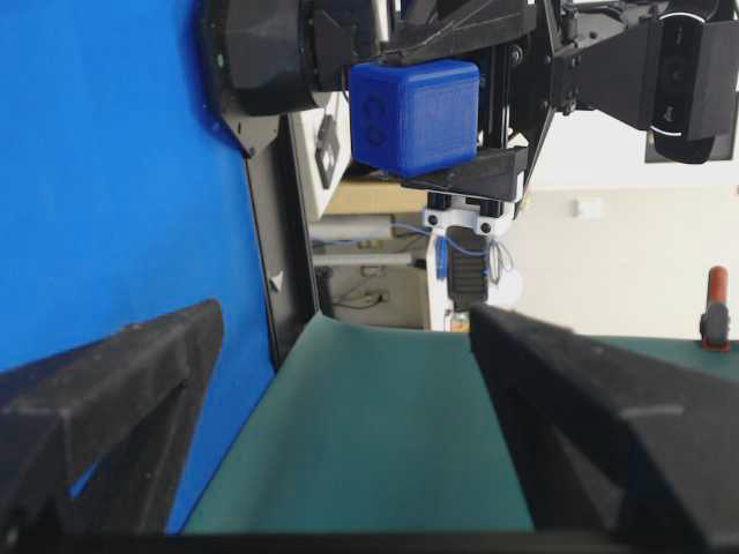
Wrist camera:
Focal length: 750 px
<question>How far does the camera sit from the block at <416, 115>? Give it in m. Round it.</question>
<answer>about 0.29 m</answer>
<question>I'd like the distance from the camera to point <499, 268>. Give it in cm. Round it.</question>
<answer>about 243 cm</answer>
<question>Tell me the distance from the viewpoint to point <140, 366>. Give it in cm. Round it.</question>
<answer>about 11 cm</answer>
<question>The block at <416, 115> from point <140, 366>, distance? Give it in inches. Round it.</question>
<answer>about 8 in</answer>
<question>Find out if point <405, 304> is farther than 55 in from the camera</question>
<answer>yep</answer>
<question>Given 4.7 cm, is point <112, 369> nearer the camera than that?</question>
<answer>nope</answer>
